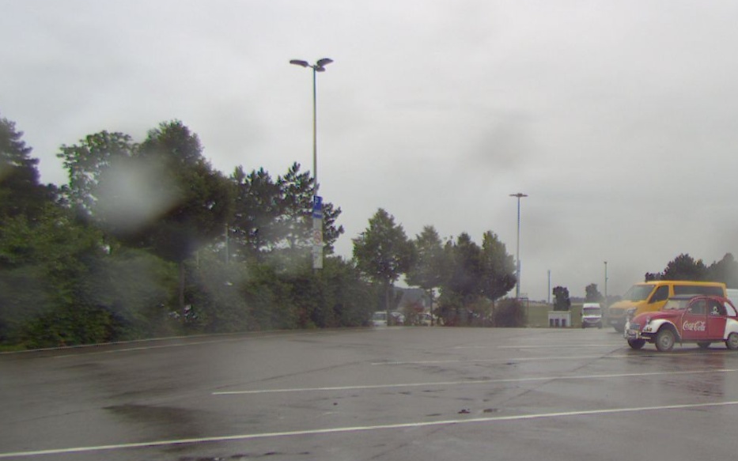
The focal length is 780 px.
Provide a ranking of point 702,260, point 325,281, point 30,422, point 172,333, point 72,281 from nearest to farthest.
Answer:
1. point 30,422
2. point 72,281
3. point 172,333
4. point 325,281
5. point 702,260

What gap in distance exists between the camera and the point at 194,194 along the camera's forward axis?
2413 centimetres

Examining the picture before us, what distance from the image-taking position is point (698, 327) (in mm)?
19918

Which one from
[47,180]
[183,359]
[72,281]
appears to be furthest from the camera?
[47,180]

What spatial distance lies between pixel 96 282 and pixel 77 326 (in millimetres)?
1339

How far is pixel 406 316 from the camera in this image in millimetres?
40188

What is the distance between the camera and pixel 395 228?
125 feet

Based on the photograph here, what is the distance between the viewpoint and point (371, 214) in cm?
3821

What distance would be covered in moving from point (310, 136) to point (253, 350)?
1683cm

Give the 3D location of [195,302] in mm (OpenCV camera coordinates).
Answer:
(-5194, 2178, 25211)

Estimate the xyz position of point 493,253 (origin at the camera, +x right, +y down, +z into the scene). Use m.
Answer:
(8.64, 1.52, 53.25)

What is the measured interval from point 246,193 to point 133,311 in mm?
36689

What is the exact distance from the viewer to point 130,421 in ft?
73.9

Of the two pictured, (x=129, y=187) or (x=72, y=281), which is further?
(x=129, y=187)

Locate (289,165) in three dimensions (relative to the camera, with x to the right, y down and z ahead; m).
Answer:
(-5.91, -4.75, 63.23)

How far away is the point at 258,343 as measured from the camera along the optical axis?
766 inches

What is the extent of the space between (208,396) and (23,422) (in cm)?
243

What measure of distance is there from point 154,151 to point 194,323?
5.11 metres

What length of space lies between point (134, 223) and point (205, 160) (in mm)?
2697

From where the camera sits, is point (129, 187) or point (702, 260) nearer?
point (129, 187)

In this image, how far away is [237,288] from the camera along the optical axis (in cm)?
2738

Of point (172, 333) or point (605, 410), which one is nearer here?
point (605, 410)

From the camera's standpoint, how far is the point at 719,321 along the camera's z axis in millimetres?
20154
